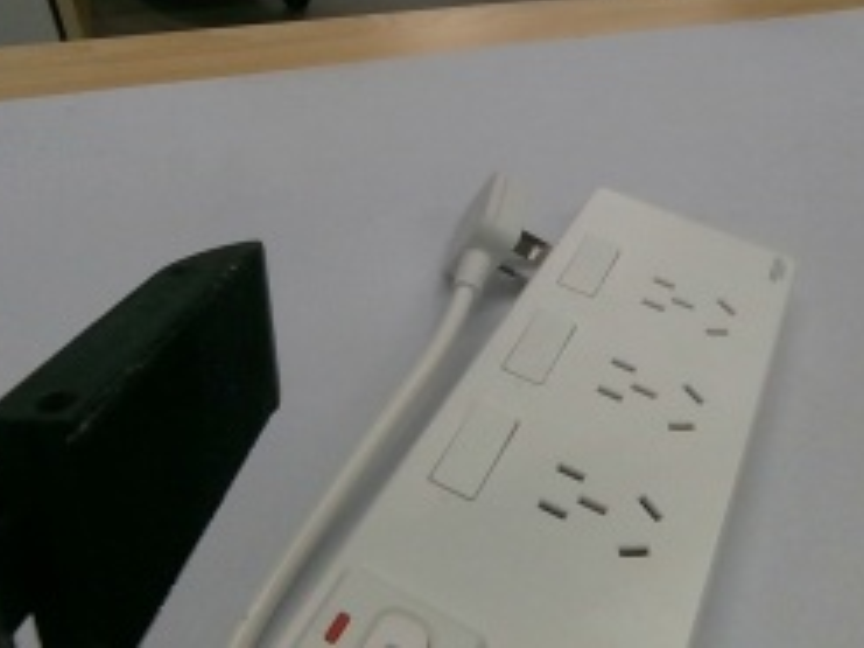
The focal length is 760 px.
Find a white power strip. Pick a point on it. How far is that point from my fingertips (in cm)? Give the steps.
Where the fingertips would meet: pixel (590, 271), depth ≈ 11.2 cm
White power strip: pixel (533, 537), depth ≈ 19.2 cm
Forward = object depth - fingertip depth = 19.2 - 11.2 = 8.0 cm
Right of the fingertips ≈ -0.7 cm
Down from the fingertips ≈ 7.2 cm
Straight-line distance = √(forward² + right² + down²) = √(8.0² + (-0.7)² + 7.2²) = 10.8 cm
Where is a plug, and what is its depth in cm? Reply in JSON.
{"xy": [491, 246], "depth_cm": 27.4}
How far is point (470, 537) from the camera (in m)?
0.190
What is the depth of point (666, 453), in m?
0.216
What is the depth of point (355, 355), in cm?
25.8
